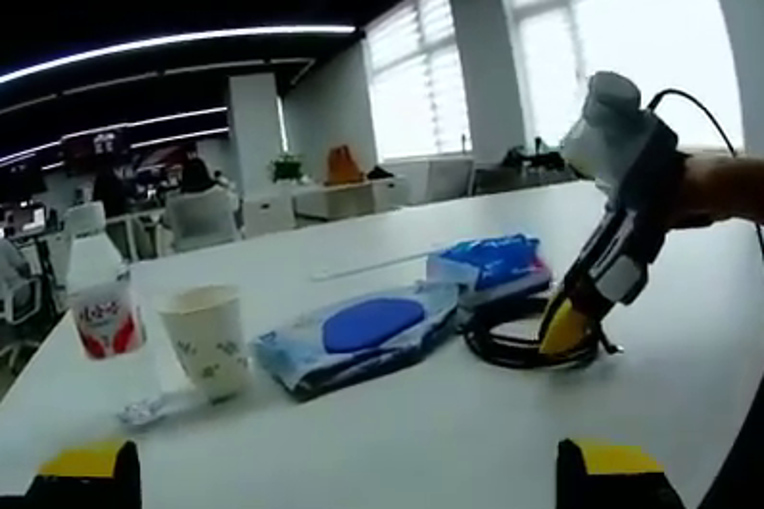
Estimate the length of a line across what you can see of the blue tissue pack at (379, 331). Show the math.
Actual span ≈ 19.0 cm
Opposite edges: (265, 370), (455, 306)
Apparent span = √((455 − 265)² + (370 − 306)²) = 200 px
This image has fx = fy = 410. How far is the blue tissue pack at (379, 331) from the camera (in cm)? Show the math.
Distance from the camera = focal length × actual span ÷ apparent span = 410 × 19.0 ÷ 200 = 39.0 cm
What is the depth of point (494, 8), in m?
2.889
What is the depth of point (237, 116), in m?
5.405
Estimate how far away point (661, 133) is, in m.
0.199
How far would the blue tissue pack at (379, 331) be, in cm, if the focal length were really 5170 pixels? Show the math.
Distance from the camera = focal length × actual span ÷ apparent span = 5170 × 19.0 ÷ 200 = 491.1 cm
